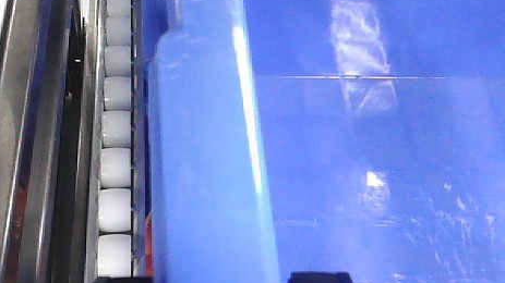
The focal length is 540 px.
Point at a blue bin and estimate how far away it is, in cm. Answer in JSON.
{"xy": [204, 131], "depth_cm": 10.3}
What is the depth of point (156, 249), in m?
0.094
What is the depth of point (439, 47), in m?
0.319
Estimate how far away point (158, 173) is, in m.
0.099
